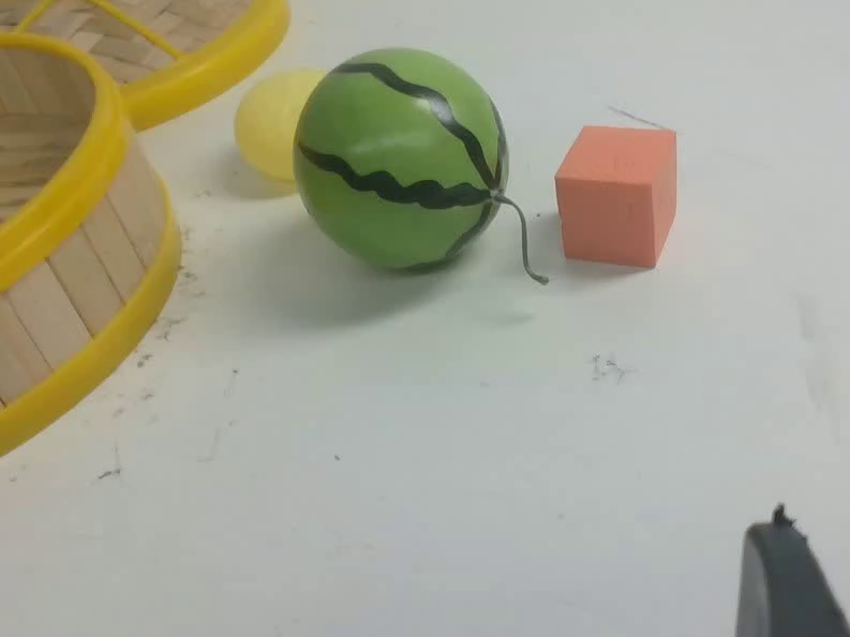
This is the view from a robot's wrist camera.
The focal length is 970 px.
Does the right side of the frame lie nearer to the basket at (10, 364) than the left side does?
no
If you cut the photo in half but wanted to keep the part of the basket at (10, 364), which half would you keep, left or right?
left
